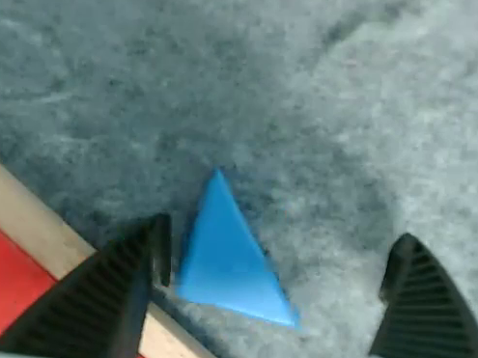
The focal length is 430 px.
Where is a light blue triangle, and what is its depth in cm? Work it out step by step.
Position in the image: (229, 261)
Edges: (177, 291), (260, 246)
Apparent size = √((260 − 177)² + (291 − 246)²) = 94 px
Physical size ≈ 2.4 cm
Distance = focal length × physical size ÷ apparent size = 430 × 2.4 ÷ 94 = 11.0 cm
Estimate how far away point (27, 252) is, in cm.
10.6
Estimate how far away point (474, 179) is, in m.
0.121
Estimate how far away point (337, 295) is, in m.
0.121
